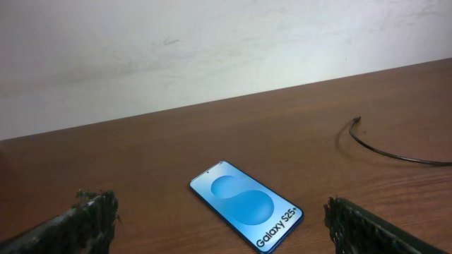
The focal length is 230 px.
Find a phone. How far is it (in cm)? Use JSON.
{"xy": [258, 212], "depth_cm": 28.8}
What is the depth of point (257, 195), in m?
0.311
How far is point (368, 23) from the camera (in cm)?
57.4
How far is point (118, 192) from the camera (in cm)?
36.9
